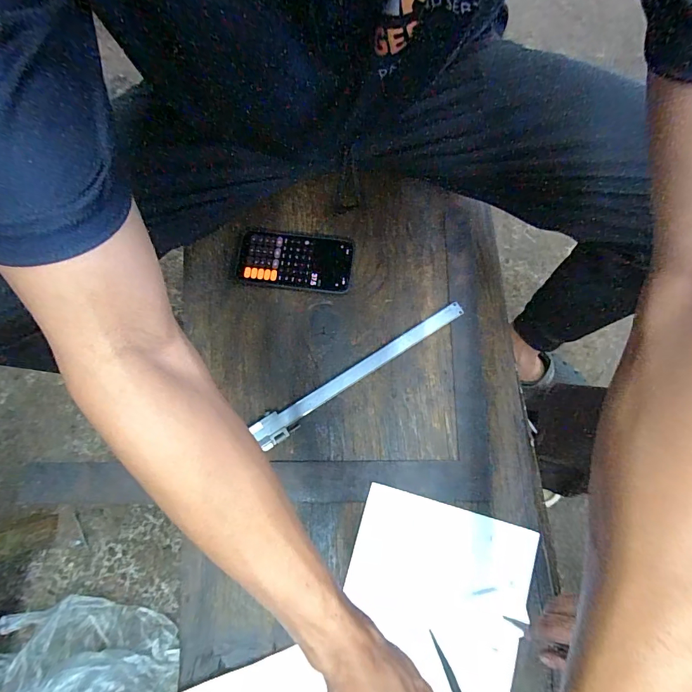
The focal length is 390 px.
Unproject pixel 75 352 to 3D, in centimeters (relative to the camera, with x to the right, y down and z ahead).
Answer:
(-14.1, 0.3, 20.1)

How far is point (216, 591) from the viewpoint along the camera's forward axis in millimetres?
489

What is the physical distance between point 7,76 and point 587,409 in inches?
31.44

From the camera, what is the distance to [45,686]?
2.256 ft

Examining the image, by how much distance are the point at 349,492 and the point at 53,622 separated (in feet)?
2.331

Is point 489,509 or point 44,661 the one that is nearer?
point 489,509

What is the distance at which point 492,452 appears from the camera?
0.522 metres

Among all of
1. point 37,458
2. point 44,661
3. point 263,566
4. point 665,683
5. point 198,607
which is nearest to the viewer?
point 665,683

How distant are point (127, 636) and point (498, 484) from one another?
2.540 ft

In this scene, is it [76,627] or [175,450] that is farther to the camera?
[76,627]

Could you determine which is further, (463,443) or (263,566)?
(463,443)

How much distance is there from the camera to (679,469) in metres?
0.157

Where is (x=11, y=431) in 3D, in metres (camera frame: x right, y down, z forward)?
(-0.762, 0.194, 0.882)

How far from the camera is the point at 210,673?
471 mm

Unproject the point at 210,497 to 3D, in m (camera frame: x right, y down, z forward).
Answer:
(-0.081, 0.091, 0.232)

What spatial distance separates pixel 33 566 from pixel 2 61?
102.0 cm

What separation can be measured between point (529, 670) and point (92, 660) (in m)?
0.765

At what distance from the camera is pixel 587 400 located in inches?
26.85

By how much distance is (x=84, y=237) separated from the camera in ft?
0.597

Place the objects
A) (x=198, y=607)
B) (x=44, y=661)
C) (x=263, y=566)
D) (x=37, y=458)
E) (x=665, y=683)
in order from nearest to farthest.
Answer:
(x=665, y=683)
(x=263, y=566)
(x=198, y=607)
(x=44, y=661)
(x=37, y=458)

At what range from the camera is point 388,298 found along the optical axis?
55.7cm

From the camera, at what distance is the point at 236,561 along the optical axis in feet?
0.809

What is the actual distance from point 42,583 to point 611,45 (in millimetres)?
1734
